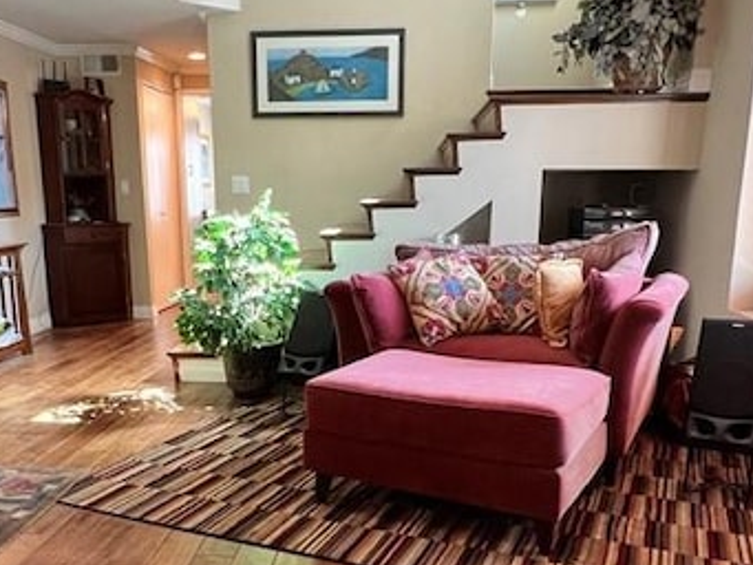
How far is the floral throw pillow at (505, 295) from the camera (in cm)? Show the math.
Edge pixels: (505, 250), (505, 334)
True size ≈ 35.2 cm
Size in the image = 334 - 250 = 84 px
Focal length ≈ 750 px
Distance = focal length * true size / size in the image = 750 * 35.2 / 84 = 314.3 cm
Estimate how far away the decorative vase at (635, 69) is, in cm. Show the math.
Edge pixels: (600, 69), (668, 69)
True size ≈ 35.2 cm
Size in the image = 668 - 600 = 68 px
Distance = focal length * true size / size in the image = 750 * 35.2 / 68 = 388.2 cm
